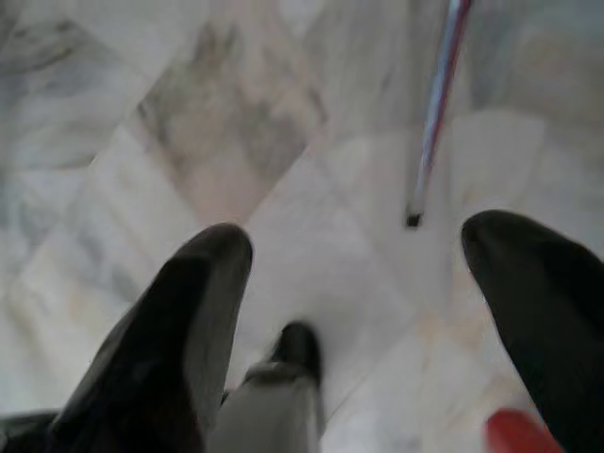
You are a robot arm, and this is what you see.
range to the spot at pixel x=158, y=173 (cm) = 70.3
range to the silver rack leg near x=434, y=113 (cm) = 45.7
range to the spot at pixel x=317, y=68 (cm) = 67.4
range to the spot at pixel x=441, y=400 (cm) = 60.4
